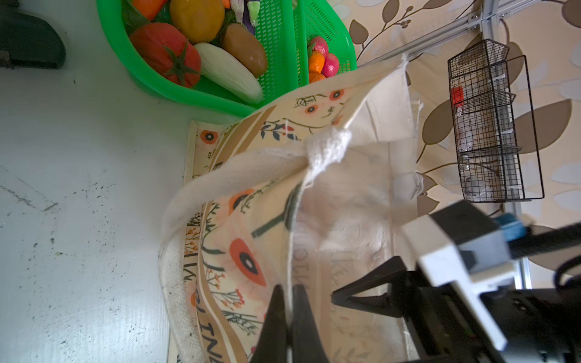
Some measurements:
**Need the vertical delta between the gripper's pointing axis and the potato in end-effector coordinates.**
up: 11.9 centimetres

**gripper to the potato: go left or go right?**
left

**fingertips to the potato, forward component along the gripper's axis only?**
32.7 centimetres

